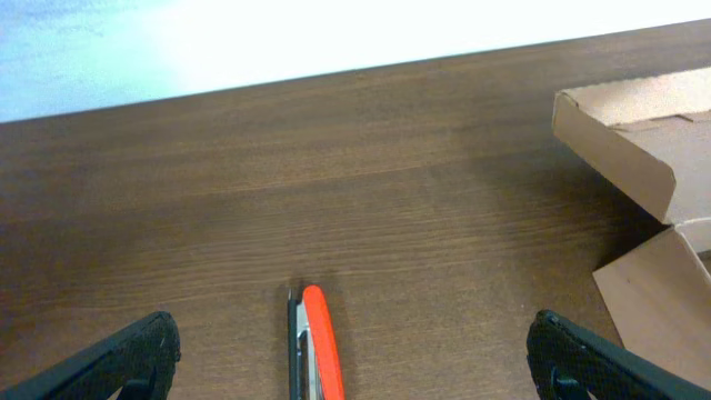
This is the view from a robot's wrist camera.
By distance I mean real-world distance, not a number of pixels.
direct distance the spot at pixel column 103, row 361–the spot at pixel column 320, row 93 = 39.4 centimeters
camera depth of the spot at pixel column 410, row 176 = 36.6 centimeters
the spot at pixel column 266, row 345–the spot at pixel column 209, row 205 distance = 15.5 centimeters
